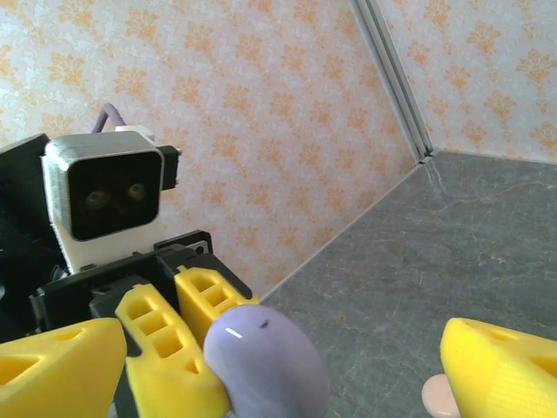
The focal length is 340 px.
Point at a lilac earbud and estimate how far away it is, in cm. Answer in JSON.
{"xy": [273, 374], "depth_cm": 11.0}
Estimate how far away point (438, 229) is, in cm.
58.6
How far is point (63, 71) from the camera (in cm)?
54.4
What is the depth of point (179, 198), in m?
0.663
